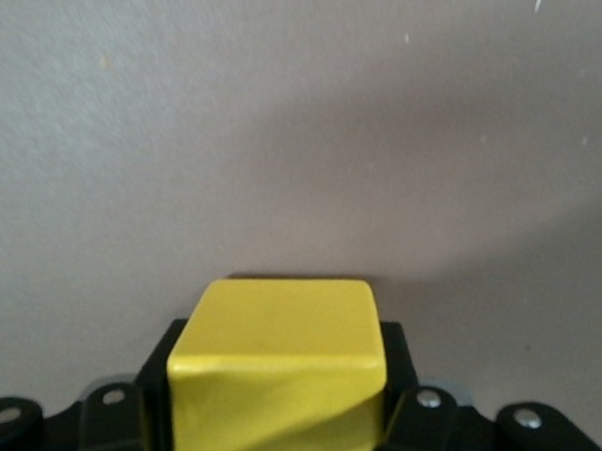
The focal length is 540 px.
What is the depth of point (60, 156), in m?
0.168
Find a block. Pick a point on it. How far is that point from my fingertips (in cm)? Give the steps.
Where the fingertips would meet: at (289, 352), depth: about 16.4 cm
Block: at (276, 369), depth: about 12.0 cm
Ahead = object depth - fingertip depth = 12.0 - 16.4 = -4.4 cm
Right of the fingertips: about 0.0 cm
Down from the fingertips: about -1.2 cm
Distance = sqrt(ahead^2 + right^2 + down^2) = sqrt((-4.4)^2 + 0.0^2 + (-1.2)^2) = 4.6 cm
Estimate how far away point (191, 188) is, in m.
0.168
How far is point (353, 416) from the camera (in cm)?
12.2
